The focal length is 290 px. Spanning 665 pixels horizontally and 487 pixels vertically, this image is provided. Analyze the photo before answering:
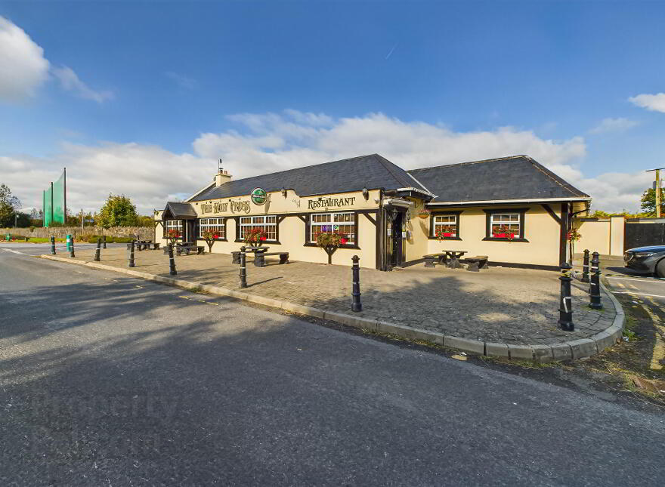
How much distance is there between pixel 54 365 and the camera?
11.7 ft

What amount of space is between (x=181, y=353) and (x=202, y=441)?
196cm

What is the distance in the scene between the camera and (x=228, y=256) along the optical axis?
18016 millimetres

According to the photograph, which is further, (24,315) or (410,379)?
(24,315)

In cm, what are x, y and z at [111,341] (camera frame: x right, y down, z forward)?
(-328, 146, 436)

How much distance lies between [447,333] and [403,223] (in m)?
8.97

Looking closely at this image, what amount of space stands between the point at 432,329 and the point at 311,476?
3.36 m

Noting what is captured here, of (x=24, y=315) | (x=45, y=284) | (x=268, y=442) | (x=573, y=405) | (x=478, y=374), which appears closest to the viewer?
(x=268, y=442)

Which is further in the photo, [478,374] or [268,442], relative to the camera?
[478,374]

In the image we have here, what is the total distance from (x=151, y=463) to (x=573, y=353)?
5.10m

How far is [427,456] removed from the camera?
2201 millimetres

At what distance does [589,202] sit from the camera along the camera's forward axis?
43.3 feet

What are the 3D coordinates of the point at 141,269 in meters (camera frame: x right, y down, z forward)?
(-7.75, 1.04, 11.95)

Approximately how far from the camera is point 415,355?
413 centimetres

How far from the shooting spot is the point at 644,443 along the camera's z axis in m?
2.41

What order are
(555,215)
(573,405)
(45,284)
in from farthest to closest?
1. (555,215)
2. (45,284)
3. (573,405)

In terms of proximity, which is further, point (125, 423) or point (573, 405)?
point (573, 405)

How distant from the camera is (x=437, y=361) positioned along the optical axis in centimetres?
394

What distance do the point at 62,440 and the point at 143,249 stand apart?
78.7 ft

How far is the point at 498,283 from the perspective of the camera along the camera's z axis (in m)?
9.18

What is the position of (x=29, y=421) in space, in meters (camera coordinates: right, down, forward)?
(-2.59, 1.52, 2.51)

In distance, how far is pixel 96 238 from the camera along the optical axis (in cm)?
3406

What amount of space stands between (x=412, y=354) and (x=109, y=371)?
3.80 metres
